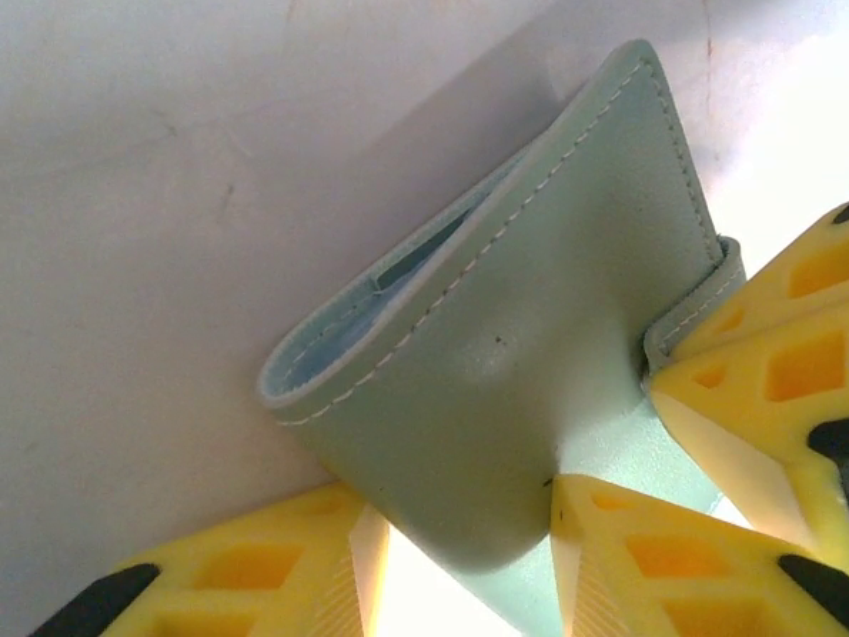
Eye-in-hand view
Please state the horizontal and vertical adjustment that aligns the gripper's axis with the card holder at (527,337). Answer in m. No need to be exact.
0.01 metres to the right; 0.03 metres up
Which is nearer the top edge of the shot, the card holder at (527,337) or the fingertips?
the card holder at (527,337)
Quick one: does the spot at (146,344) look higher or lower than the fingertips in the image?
higher
